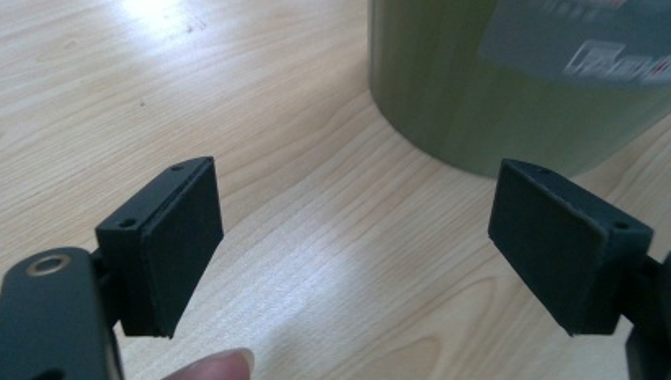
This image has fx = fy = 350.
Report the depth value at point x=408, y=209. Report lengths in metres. Looks like 0.180 metres.
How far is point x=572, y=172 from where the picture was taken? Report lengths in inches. Close to 7.2 inches.
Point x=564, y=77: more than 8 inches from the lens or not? No.
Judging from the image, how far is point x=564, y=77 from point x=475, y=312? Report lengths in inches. Just about 3.9 inches.
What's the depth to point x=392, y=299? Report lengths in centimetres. Close to 15.5 centimetres.
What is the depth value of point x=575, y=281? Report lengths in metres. Approximately 0.073 metres.
